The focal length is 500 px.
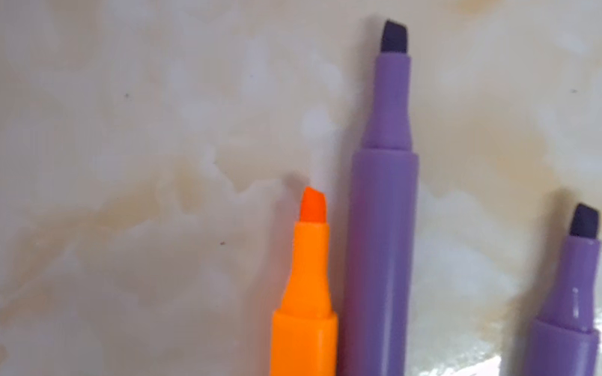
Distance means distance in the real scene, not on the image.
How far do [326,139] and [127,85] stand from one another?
0.05 m

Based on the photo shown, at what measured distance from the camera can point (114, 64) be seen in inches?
4.70

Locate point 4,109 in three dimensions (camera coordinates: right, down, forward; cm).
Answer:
(-6.8, -1.6, 11.8)

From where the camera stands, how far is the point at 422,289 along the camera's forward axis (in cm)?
12.1

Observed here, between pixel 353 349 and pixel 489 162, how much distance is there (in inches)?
2.09

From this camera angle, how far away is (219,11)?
0.394 ft

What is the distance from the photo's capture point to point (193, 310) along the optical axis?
12.0 centimetres

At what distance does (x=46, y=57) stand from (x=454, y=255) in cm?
10.5

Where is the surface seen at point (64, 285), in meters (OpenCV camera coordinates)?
(-0.057, 0.022, 0.119)

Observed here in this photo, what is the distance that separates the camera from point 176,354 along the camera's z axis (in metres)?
0.12

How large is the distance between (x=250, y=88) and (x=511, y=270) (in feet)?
0.25

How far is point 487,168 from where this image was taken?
0.400 feet

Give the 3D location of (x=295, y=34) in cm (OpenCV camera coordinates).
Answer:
(-0.1, -3.3, 12.1)

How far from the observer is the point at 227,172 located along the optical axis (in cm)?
12.0

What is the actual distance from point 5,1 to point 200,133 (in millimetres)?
51

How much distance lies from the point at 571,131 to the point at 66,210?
12.2cm

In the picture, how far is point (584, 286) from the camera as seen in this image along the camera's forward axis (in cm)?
11.2

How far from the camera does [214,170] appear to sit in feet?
0.39
